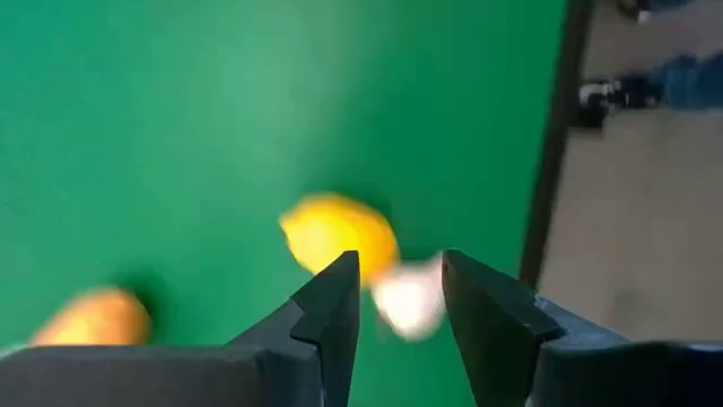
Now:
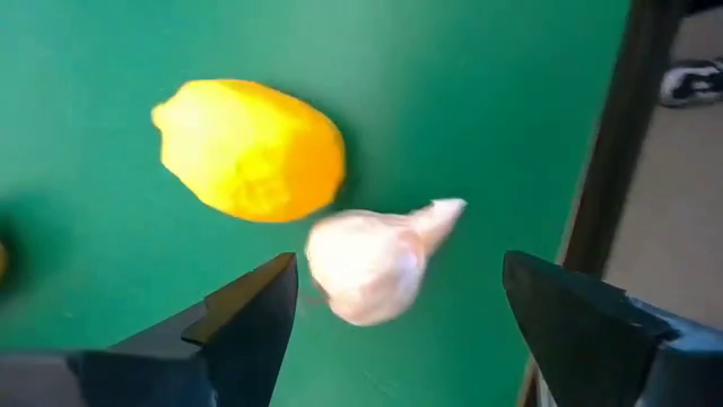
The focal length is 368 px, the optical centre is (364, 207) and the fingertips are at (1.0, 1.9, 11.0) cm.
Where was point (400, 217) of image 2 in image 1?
[423, 264]
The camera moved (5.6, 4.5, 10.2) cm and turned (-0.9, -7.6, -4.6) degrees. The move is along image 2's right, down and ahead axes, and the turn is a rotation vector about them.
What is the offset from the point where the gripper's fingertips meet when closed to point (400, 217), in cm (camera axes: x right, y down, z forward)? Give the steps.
In image 1: (423, 264)
Lens distortion: small
With the camera's turn undone = (423, 264) rotated by (0.9, 7.6, 4.6) degrees = (469, 266)
Shift in x = 469 − 400 = 69 px
Pixels from centre = 469 − 364 = 105 px
Depth = (focal length × move right − pixels from centre × move ahead) / shift = (368 × 5.6 − 105 × 10.2) / 69 = (2060.8 − 1071) / 69 = 989.8 / 69 = 14.3 cm
Right of the camera = (x − centre x) × depth / focal length = (400 − 364) × 14.3 / 368 = 1.4 cm
Down from the camera = (y − centre y) × depth / focal length = (217 − 207) × 14.3 / 368 = 0.4 cm
From the fingertips = (right, down, depth) − fingertips = (1.4, 0.4, 14.3) − (1.0, 1.9, 11.0) = (0.4, -1.5, 3.3) cm
Between the fingers? no
